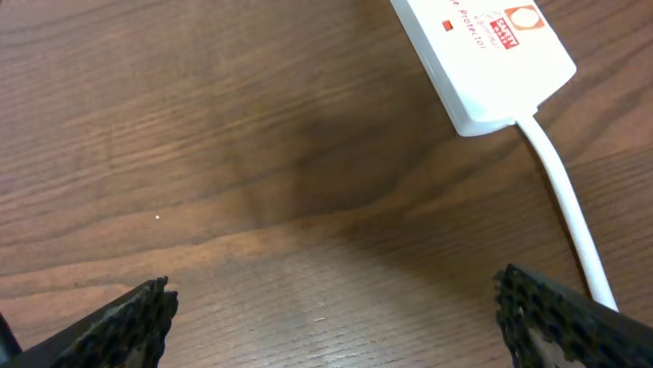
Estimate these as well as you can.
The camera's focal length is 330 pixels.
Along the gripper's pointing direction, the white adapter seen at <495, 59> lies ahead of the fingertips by 11 cm.
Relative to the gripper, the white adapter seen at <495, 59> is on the right.
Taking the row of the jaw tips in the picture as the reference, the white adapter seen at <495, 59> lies above it.
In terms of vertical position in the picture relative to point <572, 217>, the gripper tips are further down.
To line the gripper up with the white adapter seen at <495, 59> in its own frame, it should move 9 cm to the right and 6 cm up.
